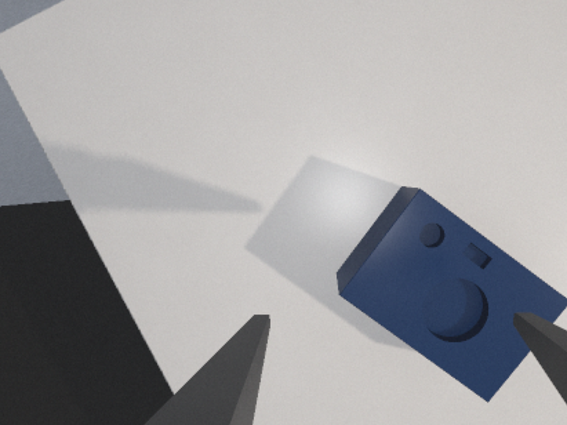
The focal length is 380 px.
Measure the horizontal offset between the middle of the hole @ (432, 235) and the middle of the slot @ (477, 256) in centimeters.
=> 2.6 cm
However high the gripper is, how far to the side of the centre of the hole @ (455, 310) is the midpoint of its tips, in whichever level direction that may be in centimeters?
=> 4.4 cm
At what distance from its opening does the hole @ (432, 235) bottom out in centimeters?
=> 0.8 cm
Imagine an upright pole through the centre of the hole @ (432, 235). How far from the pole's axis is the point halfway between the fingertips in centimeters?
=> 3.9 cm
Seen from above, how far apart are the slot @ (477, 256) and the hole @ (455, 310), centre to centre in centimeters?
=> 3.1 cm
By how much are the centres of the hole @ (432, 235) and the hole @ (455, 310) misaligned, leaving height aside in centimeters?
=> 4.2 cm
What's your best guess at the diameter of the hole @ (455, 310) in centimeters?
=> 3.5 cm
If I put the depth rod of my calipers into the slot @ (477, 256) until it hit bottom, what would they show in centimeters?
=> 0.5 cm
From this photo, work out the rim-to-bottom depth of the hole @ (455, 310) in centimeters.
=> 0.8 cm
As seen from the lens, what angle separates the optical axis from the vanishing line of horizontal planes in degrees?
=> 82°
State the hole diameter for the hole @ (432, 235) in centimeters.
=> 1.3 cm
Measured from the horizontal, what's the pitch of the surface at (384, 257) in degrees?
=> 0°
